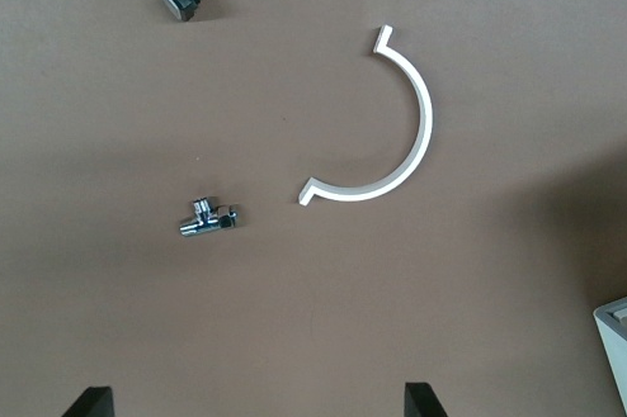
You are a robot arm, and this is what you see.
the white curved strip at pixel (316, 188) sideways correction: 0.034 m right
remaining stroke from the gripper tips to the white curved strip at pixel (316, 188): 0.352 m
